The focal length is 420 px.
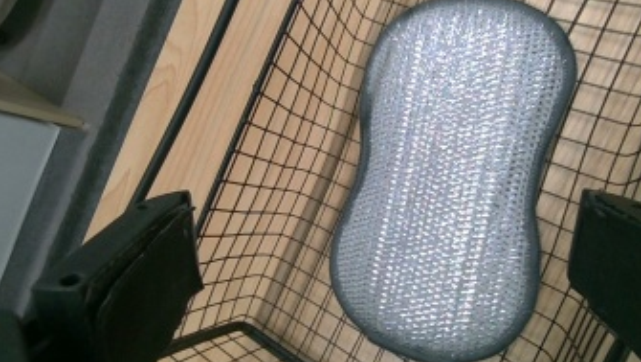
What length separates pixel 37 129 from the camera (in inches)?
43.57

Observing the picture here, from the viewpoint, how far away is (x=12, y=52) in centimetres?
136.6

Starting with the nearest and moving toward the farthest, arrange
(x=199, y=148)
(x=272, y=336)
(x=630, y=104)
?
(x=630, y=104) < (x=272, y=336) < (x=199, y=148)

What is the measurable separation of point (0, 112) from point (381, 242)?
1172 mm

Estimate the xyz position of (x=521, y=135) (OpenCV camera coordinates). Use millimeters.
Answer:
(89, -20, 179)

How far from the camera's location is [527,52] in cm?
18.1

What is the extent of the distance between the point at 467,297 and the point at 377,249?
0.046 metres

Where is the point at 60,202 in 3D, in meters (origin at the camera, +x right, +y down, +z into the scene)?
(-0.719, 0.059, 1.172)

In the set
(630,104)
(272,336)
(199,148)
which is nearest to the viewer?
(630,104)

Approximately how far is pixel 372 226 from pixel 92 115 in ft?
3.888

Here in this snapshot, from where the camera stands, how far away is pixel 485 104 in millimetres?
185

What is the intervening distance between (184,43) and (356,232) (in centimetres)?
19.8

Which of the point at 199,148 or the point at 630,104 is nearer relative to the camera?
the point at 630,104

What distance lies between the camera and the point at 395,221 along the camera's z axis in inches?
7.74

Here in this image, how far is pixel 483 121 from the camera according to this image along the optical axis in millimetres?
185

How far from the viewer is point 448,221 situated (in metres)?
0.186

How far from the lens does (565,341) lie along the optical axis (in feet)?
0.589

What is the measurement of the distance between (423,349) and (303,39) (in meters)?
0.186

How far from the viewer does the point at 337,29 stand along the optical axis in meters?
0.250

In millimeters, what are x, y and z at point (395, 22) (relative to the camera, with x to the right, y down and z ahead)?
(38, -80, 209)

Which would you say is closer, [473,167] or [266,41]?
[473,167]

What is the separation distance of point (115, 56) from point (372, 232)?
117.7 cm

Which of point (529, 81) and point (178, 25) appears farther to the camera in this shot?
point (178, 25)
